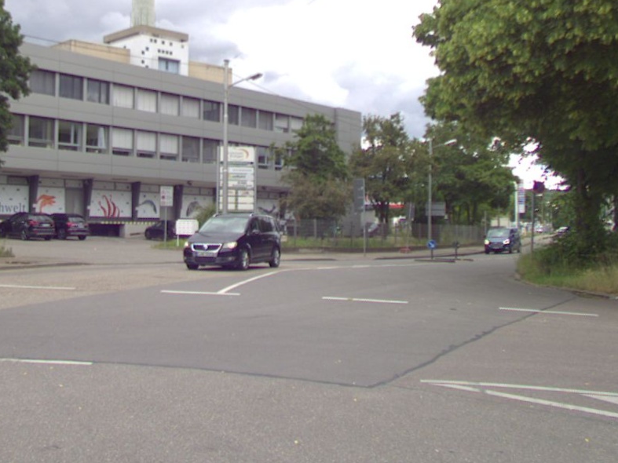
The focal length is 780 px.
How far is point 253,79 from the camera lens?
3675 centimetres

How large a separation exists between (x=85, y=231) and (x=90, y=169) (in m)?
6.29

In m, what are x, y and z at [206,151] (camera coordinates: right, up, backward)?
(-8.67, 6.64, -65.84)

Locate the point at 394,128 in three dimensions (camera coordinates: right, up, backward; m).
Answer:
(6.17, 7.58, -60.53)

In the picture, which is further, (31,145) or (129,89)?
(129,89)

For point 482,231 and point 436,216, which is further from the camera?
point 482,231

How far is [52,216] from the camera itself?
5368 centimetres

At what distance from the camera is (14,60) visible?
25.6m

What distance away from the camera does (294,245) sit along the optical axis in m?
44.5

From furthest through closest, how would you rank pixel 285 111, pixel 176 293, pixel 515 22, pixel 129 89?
1. pixel 285 111
2. pixel 129 89
3. pixel 515 22
4. pixel 176 293

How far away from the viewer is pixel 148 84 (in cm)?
5743

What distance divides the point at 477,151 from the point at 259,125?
21.3 metres

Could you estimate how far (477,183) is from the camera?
75.8 m

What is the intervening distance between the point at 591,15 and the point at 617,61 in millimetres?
1162

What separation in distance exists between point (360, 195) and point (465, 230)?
92.6 ft

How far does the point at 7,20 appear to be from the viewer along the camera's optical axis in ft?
78.4

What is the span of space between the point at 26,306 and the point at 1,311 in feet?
1.88

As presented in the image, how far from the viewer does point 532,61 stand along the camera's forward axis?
54.9 ft

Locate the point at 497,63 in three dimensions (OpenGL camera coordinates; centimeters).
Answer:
(382, 342, -1701)

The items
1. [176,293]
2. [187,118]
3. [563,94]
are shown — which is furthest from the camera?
[187,118]

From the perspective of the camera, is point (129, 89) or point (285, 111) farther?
point (285, 111)

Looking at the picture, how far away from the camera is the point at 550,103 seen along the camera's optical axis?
1998 cm

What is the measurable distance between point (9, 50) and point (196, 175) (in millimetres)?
37692
